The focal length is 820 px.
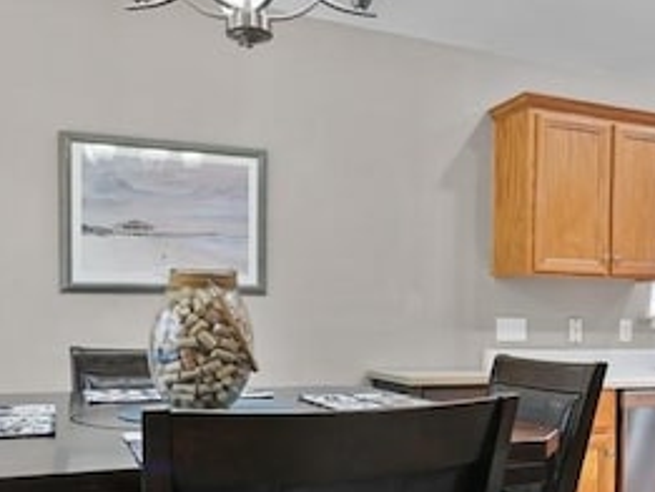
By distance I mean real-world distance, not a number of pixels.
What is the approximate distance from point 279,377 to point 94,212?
0.99 m

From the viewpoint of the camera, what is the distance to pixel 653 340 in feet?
13.5

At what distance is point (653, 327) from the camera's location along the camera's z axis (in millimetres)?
4124

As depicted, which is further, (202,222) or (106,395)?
(202,222)

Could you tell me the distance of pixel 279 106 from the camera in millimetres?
3669

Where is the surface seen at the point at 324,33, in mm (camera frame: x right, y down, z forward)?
(10, -919, 3752)

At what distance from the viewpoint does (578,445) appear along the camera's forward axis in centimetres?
183

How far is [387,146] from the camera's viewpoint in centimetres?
381

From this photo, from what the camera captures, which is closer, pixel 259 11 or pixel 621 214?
pixel 259 11

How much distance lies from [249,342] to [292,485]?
2.46 ft

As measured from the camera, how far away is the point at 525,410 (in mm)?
2066

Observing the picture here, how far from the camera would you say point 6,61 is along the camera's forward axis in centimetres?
337

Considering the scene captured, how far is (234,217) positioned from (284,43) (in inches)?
31.1

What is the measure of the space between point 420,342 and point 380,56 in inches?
52.0

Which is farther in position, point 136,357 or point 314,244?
point 314,244

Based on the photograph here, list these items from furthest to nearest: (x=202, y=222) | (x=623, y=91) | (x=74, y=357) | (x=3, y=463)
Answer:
1. (x=623, y=91)
2. (x=202, y=222)
3. (x=74, y=357)
4. (x=3, y=463)

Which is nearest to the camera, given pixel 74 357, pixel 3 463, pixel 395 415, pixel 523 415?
pixel 395 415

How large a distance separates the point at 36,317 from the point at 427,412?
8.63 feet

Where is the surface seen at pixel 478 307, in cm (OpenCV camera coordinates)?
(73, 30, 386)

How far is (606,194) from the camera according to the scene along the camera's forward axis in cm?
375

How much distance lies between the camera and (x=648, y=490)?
324 cm

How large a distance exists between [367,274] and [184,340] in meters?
2.14

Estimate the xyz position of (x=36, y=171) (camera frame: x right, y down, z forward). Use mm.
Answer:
(-1080, -263, 3361)
